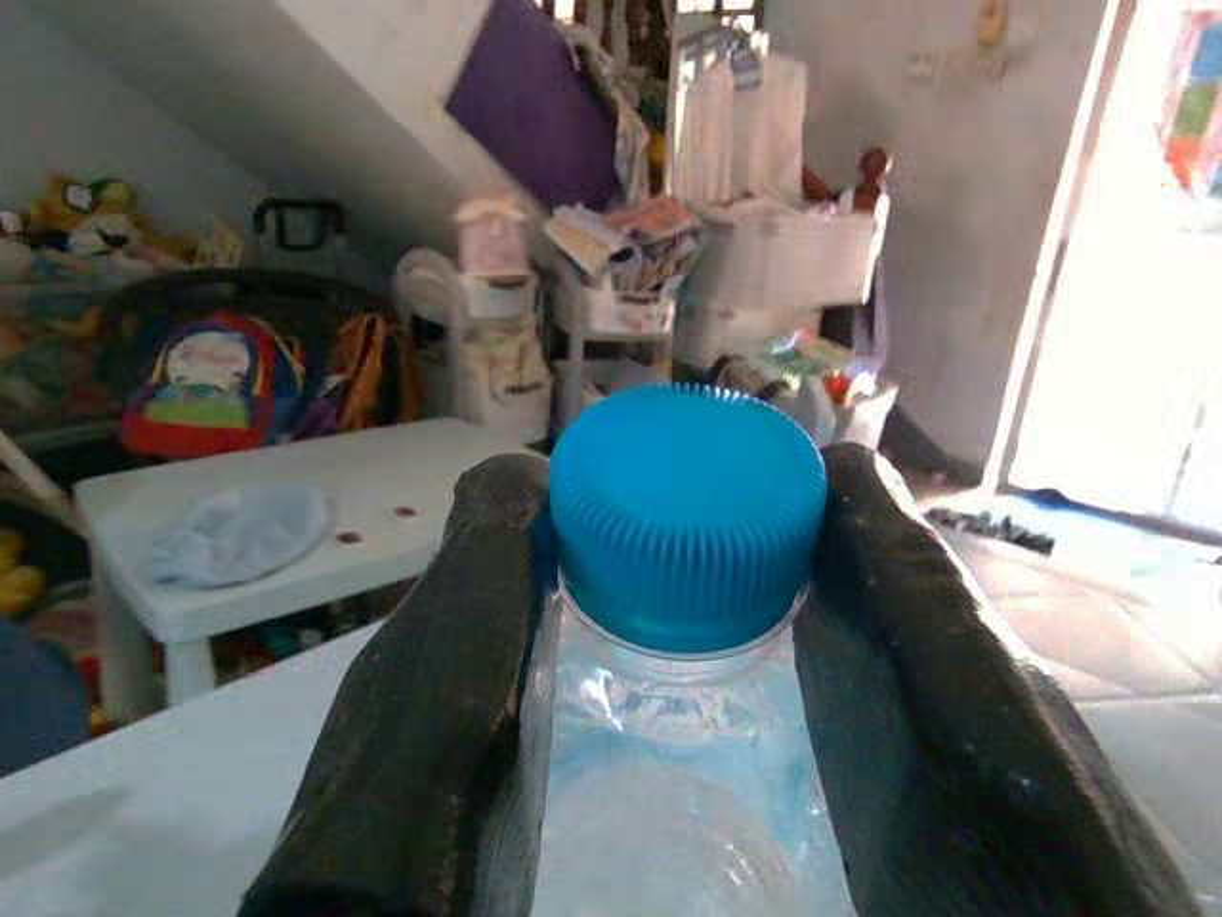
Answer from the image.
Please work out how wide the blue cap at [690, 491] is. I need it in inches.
I'd say 1.1 in.
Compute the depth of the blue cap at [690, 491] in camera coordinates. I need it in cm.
About 7.9 cm from the camera.
